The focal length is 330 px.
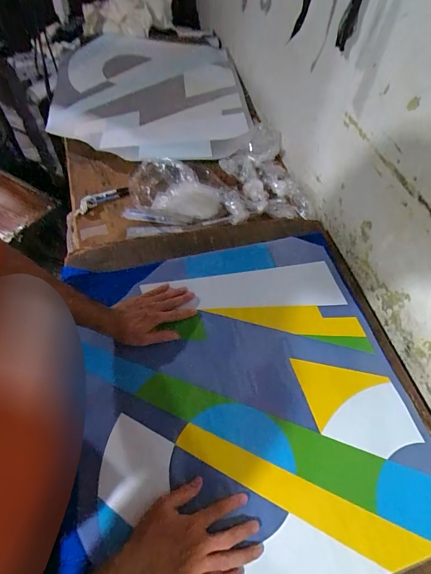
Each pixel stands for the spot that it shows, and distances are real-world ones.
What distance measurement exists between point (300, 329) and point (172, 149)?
0.598m

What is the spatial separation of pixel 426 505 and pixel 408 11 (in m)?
0.770

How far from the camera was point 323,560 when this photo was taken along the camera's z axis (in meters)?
0.472

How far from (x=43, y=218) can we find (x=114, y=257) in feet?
1.787

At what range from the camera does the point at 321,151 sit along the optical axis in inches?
32.43

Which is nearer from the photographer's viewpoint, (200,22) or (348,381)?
(348,381)

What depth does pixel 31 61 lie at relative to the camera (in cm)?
112.1

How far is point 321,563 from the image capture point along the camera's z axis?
1.542 feet

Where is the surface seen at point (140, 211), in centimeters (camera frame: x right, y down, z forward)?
(-19.0, -19.0, 84.3)

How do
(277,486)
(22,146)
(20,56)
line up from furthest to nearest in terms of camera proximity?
1. (22,146)
2. (20,56)
3. (277,486)

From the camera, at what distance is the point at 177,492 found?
1.594 feet

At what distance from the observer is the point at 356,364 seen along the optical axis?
2.099ft

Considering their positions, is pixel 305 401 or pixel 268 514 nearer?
pixel 268 514

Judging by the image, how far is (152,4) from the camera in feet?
3.950

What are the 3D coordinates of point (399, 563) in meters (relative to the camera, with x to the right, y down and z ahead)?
(0.259, 0.390, 0.473)

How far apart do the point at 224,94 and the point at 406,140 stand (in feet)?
2.190

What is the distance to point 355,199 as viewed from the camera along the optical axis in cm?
73.1

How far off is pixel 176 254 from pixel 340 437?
1.609 ft

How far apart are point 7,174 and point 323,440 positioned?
1318 mm

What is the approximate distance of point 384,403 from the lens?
1.972ft

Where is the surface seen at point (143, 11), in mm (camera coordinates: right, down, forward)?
(-253, -972, 1179)

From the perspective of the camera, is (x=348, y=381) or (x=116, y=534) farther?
(x=348, y=381)

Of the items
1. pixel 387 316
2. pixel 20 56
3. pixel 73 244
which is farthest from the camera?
pixel 20 56
